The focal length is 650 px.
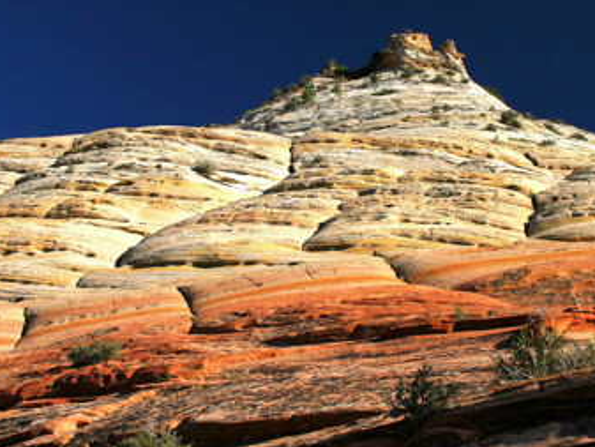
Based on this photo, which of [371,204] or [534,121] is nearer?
[371,204]

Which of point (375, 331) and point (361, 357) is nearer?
point (361, 357)

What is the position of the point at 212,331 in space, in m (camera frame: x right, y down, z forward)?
(-1.87, 2.40, 14.60)

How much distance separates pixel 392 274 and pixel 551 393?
12644mm

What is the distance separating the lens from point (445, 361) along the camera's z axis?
30.1 feet

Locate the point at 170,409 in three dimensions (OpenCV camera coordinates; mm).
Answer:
(-1762, 2588, 9171)

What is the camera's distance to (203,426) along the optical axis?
7.99 meters

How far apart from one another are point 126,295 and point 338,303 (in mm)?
6658

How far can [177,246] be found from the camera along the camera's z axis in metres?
22.5

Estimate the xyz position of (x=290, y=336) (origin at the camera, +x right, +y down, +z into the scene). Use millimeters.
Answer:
(-131, 2293, 13164)

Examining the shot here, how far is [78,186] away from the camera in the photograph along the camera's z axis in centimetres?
2962

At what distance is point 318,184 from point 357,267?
37.7 ft

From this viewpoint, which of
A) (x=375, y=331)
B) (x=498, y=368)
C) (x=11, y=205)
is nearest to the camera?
(x=498, y=368)

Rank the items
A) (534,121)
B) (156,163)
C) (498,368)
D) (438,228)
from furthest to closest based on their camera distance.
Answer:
(534,121)
(156,163)
(438,228)
(498,368)

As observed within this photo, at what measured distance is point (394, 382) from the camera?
8.15 m

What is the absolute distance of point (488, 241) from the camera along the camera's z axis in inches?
867

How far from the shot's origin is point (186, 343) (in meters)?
13.4

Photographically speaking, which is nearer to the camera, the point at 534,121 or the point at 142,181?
the point at 142,181

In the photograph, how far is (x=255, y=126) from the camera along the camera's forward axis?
5719cm

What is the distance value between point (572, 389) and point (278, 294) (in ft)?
37.8

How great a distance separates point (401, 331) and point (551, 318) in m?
3.34

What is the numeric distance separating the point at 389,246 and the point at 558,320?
12027mm

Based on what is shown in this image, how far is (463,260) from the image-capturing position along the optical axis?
60.1 feet
